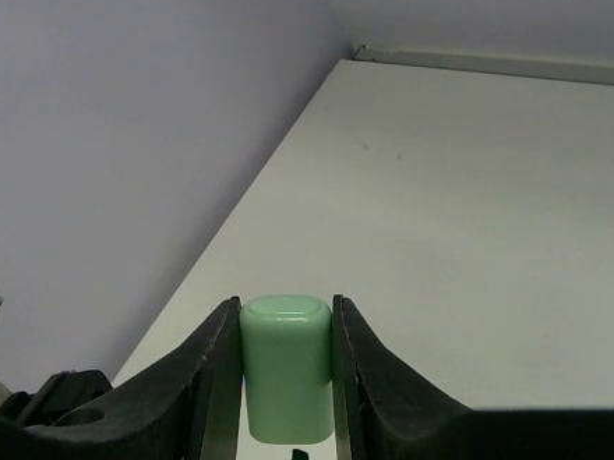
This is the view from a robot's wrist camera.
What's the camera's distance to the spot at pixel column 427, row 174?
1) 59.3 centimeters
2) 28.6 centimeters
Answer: 1)
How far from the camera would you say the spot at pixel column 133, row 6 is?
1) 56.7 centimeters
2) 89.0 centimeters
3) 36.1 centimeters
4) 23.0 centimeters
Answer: 1)
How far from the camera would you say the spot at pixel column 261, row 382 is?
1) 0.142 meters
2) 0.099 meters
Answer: 1)
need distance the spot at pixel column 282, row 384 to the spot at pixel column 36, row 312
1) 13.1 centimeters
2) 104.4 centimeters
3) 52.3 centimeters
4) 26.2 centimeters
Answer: 3)
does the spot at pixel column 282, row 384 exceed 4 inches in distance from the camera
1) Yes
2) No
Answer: 1)
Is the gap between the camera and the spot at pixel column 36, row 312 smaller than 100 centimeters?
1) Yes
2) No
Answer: 1)
